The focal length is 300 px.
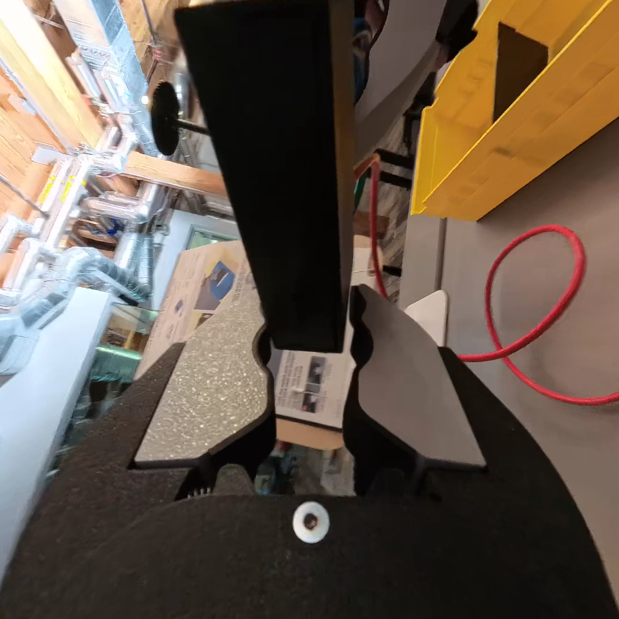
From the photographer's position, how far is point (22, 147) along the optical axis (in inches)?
107.47

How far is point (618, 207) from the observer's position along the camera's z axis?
0.863ft

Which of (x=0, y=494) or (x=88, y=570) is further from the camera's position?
(x=0, y=494)

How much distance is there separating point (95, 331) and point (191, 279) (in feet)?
8.330

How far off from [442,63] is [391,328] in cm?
12.5

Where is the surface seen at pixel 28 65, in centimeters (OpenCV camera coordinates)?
(-187.9, -164.0, 207.9)

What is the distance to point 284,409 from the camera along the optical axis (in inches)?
17.81

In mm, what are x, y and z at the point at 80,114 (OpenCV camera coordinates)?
(-1893, -1617, 2560)

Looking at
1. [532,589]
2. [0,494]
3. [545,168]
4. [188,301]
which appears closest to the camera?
[532,589]

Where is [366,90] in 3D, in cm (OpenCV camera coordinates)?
(2.4, -9.2, 12.7)

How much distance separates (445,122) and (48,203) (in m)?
3.275

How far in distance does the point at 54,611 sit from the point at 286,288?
0.070 meters

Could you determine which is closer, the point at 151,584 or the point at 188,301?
the point at 151,584

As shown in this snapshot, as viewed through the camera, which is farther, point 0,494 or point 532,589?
point 0,494

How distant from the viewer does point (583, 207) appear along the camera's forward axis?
0.971 ft

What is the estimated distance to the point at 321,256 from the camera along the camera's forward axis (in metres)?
0.077

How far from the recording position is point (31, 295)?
93.55 inches

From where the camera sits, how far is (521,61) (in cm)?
36.7

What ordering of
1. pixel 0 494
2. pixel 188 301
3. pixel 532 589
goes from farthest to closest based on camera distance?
pixel 0 494 > pixel 188 301 > pixel 532 589

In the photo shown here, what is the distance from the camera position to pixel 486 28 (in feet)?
1.284

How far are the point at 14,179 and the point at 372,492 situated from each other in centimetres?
389.4

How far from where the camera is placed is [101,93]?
262.3 centimetres

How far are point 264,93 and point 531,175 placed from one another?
1.411ft
